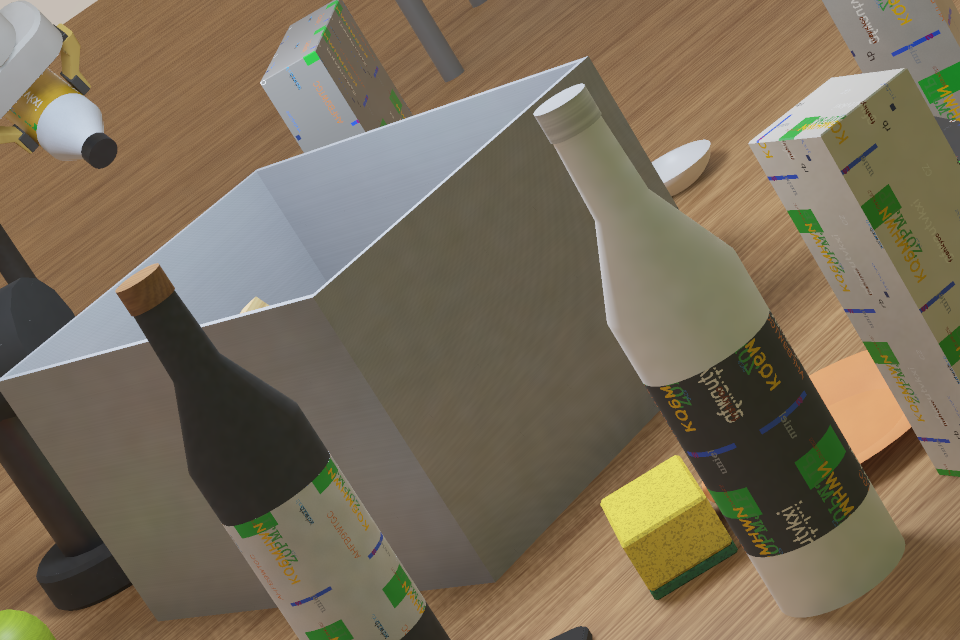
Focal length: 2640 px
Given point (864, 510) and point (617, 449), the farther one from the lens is point (617, 449).
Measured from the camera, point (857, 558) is 1.4m away.
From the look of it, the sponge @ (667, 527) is 1.5m from the camera.
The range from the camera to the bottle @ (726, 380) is 1.3m.
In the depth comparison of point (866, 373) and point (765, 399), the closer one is point (765, 399).
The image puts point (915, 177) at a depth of 1.4m.
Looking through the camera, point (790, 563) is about 1.4m away.
